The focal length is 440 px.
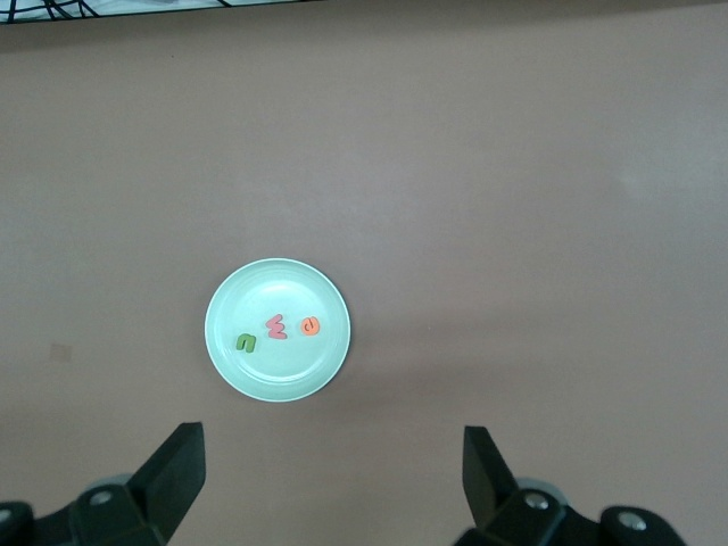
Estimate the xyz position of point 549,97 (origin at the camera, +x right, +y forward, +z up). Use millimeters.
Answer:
(260, 621, 252)

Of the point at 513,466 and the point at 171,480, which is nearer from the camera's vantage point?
the point at 171,480

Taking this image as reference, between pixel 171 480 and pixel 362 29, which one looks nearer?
pixel 171 480

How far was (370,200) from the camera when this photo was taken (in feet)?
2.043

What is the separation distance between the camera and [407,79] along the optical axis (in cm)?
61.6

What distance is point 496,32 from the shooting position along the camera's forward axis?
2.020ft

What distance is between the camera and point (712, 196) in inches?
24.82

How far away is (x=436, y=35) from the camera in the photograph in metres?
0.614

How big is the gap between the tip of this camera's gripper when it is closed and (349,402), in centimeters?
48.6

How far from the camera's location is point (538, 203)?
0.627m

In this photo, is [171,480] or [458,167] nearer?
[171,480]

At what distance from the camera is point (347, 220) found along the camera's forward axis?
2.044 ft

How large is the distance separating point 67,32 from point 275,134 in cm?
32.0

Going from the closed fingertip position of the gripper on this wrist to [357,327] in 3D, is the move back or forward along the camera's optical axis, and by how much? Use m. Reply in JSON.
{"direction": "forward", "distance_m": 0.466}

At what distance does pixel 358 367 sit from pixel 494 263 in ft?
0.803

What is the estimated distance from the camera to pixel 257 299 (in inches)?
24.41

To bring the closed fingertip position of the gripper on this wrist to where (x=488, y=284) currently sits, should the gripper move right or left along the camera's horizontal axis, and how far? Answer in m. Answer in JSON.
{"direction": "right", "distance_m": 0.185}

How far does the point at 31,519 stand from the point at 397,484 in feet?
1.973

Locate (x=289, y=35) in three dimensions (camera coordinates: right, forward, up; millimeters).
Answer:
(-108, 611, 334)

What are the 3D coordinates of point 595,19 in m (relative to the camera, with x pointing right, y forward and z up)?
(0.324, 0.617, 0.361)

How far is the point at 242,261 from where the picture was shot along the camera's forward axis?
623 millimetres

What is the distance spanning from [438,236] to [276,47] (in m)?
0.348

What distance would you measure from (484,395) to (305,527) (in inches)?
12.80

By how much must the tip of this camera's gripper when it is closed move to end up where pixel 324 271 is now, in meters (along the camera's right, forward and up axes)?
(-0.049, 0.462, 0.065)

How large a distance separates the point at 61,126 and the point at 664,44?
2.820 ft
